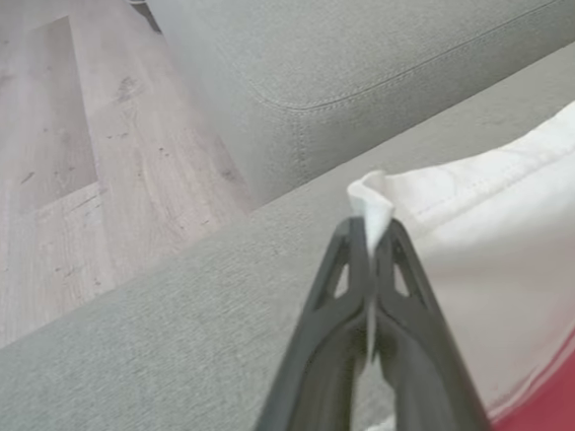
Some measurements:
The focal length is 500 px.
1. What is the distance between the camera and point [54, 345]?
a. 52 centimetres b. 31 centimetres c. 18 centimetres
b
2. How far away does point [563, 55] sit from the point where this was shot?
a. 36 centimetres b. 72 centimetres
a
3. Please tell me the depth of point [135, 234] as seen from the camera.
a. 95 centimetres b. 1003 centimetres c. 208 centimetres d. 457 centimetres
a
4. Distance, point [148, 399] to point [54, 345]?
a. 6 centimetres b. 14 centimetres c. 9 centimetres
c
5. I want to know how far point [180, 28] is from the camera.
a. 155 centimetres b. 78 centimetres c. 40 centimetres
b
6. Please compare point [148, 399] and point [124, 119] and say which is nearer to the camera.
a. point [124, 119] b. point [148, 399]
b
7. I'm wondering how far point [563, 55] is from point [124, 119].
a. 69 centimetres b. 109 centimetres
b
